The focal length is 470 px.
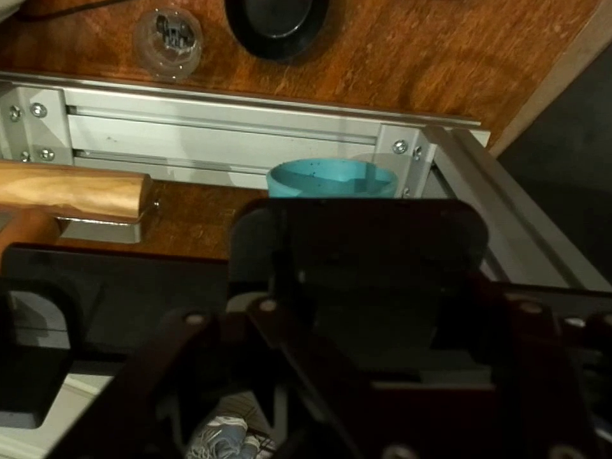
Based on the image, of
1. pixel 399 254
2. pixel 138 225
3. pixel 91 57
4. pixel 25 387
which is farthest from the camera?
pixel 91 57

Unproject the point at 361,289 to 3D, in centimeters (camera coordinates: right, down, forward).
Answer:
(1.6, 1.8, 14.0)

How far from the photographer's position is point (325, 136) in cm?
41.7

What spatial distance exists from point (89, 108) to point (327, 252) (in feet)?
1.109

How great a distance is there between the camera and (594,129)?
133.2cm

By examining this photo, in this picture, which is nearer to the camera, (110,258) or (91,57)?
(110,258)

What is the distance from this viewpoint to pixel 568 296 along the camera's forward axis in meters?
0.228

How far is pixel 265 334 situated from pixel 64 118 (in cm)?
36.1

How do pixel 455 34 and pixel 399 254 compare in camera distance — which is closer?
pixel 399 254

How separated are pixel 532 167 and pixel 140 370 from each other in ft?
4.834

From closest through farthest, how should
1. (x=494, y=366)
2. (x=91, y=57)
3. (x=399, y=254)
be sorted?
(x=494, y=366)
(x=399, y=254)
(x=91, y=57)

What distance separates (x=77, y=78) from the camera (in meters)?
0.401

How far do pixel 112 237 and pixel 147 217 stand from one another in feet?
0.085

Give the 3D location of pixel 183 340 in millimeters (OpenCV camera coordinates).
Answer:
(-28, 25, 105)

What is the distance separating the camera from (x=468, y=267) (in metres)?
0.146

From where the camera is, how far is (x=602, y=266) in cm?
157.8

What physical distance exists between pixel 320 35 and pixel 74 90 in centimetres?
21.3

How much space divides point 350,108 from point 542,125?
1085 millimetres

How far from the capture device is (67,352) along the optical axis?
21.5 cm

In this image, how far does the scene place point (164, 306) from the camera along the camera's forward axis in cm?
21.7

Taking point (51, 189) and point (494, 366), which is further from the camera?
point (51, 189)

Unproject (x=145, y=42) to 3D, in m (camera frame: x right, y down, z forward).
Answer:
(-0.125, -0.146, 0.358)

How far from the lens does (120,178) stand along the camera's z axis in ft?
0.984
